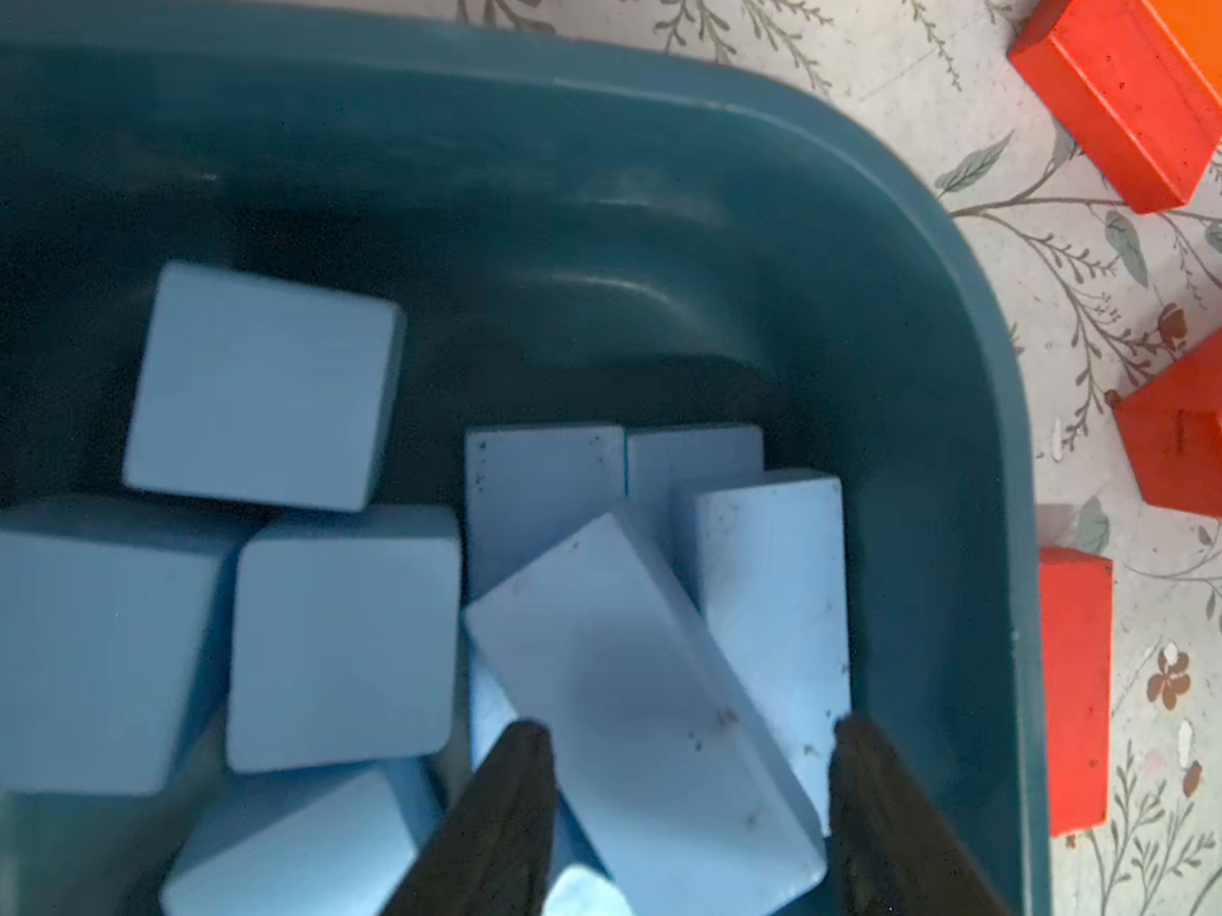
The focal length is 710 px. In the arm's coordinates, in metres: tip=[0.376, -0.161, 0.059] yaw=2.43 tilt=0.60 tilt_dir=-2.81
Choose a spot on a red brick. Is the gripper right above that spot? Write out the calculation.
Red brick: pixel (1113, 78)
Going straight down, the gripper lands at: (626, 629)
Offset right in the image ≈ 0.114 m
Offset up in the image ≈ 0.116 m
Image right, in the arm's axes = (cos(yaw), sin(yaw)) = (cos(2.43), sin(2.43)) = (-0.757, 0.653)
Image up, in the arm's axes = (-sin(yaw), cos(yaw)) = (-0.653, -0.757)
Move = offset right · image right + offset up · image up = 0.114 · (-0.757, 0.653) + 0.116 · (-0.653, -0.757) = (-0.162, -0.013) m
Target = tip + move = (0.376, -0.161) + (-0.162, -0.013) = (0.214, -0.174) m
Length of the move = √((-0.162)² + (-0.013)²) = 0.163 m
Lined up (within 0.02 m)? 0.163 ≥ 0.02, so no
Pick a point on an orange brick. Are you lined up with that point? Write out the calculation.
Orange brick: pixel (1189, 2)
Going straight down, the gripper lands at: (626, 629)
Offset right in the image ≈ 0.139 m
Offset up in the image ≈ 0.136 m
Image right, in the arm's axes = (cos(yaw), sin(yaw)) = (cos(2.43), sin(2.43)) = (-0.757, 0.653)
Image up, in the arm's axes = (-sin(yaw), cos(yaw)) = (-0.653, -0.757)
Move = offset right · image right + offset up · image up = 0.139 · (-0.757, 0.653) + 0.136 · (-0.653, -0.757) = (-0.194, -0.012) m
Target = tip + move = (0.376, -0.161) + (-0.194, -0.012) = (0.182, -0.173) m
Length of the move = √((-0.194)² + (-0.012)²) = 0.194 m
Lined up (within 0.02 m)? 0.194 ≥ 0.02, so no
